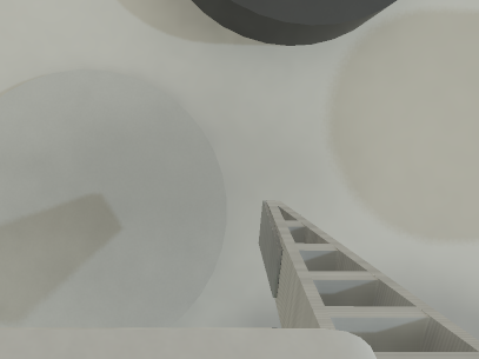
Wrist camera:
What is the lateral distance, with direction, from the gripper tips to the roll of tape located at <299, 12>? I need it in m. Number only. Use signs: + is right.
0.054
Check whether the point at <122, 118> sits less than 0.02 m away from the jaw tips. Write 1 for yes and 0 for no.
0
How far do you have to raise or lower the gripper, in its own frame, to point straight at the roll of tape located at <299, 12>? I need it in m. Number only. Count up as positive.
0.046
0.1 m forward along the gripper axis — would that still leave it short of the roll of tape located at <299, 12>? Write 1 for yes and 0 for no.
0
